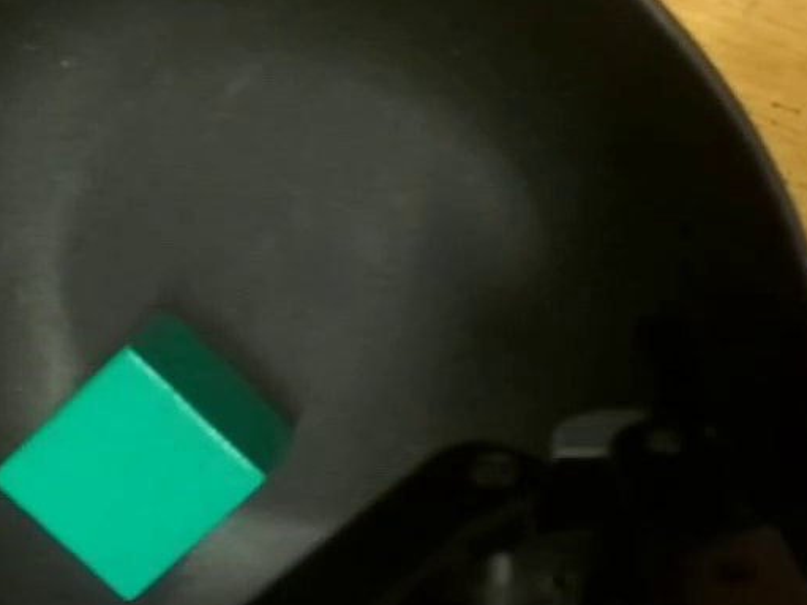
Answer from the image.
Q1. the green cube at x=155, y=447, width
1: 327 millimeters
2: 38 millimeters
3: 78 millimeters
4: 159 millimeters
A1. 2

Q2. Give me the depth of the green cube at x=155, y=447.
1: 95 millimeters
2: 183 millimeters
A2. 2

